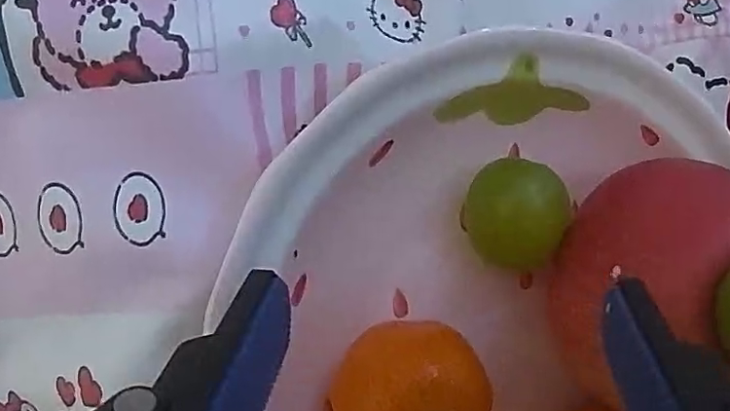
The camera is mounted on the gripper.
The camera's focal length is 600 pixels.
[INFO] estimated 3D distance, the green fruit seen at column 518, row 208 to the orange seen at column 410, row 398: 2 inches
